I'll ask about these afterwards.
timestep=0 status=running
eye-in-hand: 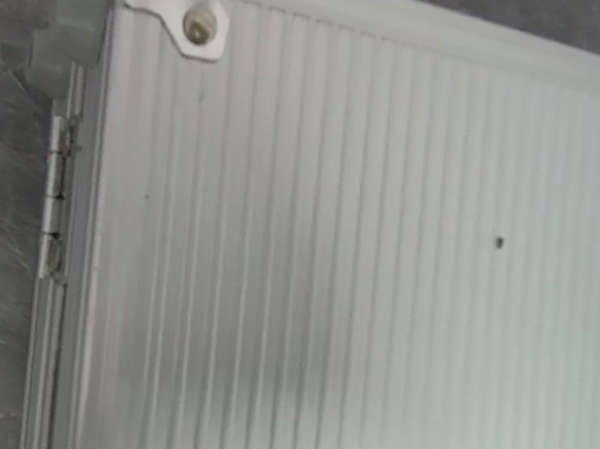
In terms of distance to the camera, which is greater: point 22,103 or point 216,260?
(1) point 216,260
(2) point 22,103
2

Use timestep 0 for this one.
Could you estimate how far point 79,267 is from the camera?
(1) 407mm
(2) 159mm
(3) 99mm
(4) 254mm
3

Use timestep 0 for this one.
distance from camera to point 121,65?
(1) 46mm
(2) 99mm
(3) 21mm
2

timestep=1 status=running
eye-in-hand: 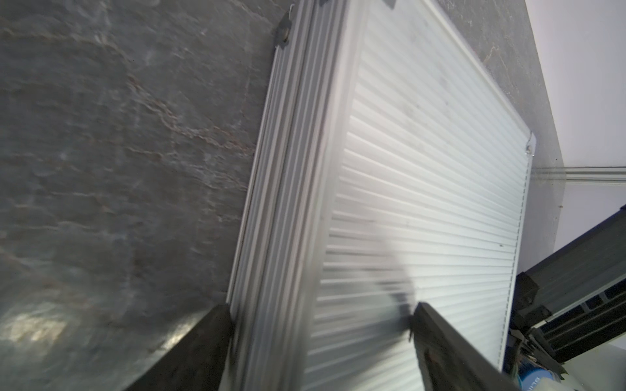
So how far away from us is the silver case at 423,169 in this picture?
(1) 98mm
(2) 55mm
1

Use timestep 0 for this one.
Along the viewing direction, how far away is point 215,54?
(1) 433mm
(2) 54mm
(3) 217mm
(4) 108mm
4

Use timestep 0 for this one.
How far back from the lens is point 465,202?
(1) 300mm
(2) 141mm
2

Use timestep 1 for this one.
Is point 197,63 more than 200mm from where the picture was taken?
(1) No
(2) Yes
1

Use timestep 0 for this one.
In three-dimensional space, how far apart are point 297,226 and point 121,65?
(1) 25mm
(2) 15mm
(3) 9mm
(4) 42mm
4

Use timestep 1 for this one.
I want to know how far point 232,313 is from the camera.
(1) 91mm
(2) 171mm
1

